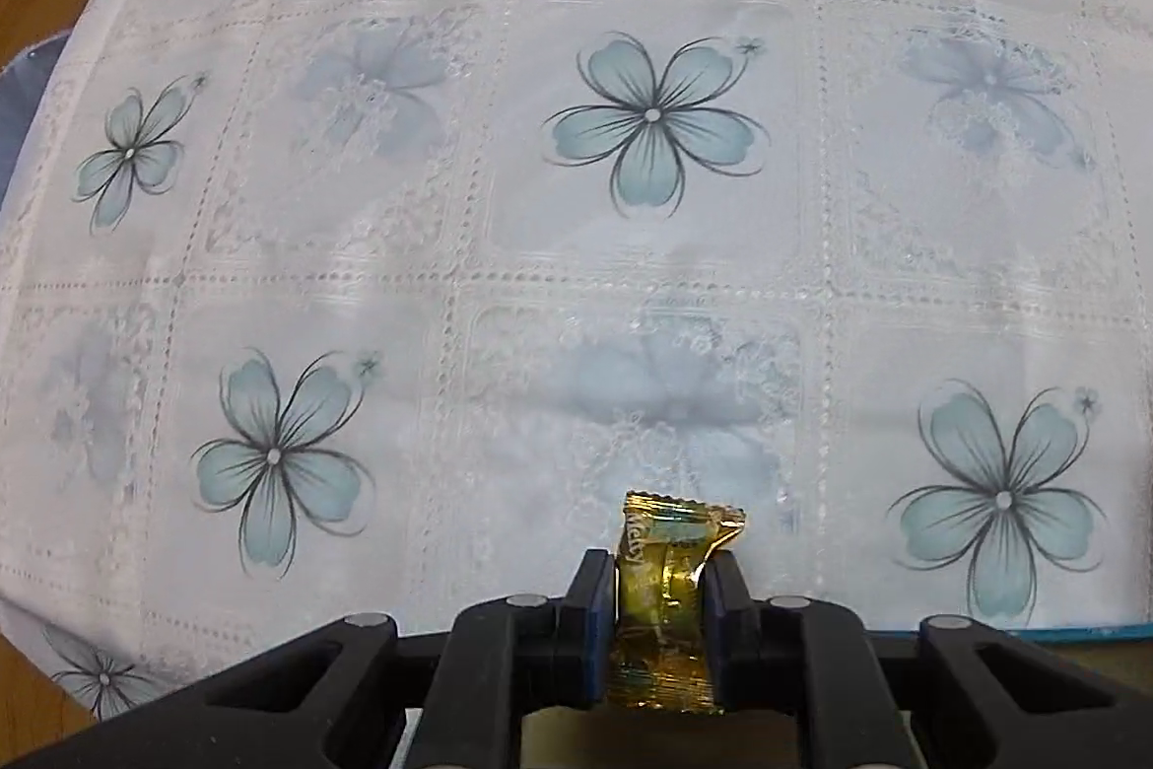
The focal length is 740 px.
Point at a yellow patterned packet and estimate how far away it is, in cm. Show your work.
Location: (666, 535)
Opposite edges: (655, 708), (686, 500)
Size in the image = √((686 − 655)² + (708 − 500)²) = 210 px
Actual size ≈ 4.6 cm
Depth = focal length × actual size / size in the image = 740 × 4.6 / 210 = 16.2 cm
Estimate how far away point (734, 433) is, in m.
0.234
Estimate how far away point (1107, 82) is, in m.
0.257
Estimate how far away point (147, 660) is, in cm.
22.5
